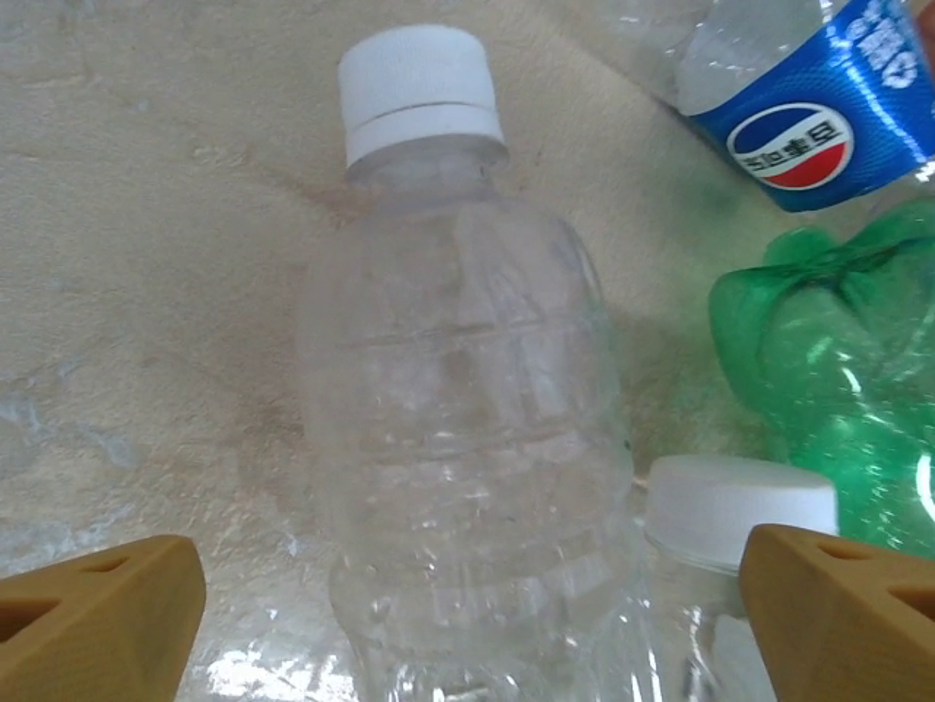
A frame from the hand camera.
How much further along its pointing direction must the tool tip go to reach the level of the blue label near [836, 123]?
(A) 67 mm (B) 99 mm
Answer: (A) 67 mm
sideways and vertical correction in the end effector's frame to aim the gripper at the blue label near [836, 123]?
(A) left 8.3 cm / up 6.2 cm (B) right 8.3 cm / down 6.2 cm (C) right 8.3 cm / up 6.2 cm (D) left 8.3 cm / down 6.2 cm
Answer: (C) right 8.3 cm / up 6.2 cm
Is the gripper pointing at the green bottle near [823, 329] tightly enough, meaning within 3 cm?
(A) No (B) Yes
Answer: (A) No
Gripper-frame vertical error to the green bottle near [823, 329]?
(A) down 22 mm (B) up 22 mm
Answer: (B) up 22 mm
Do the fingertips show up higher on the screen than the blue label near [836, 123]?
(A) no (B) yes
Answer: (A) no
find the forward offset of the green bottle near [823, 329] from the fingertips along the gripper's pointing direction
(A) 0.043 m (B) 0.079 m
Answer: (A) 0.043 m
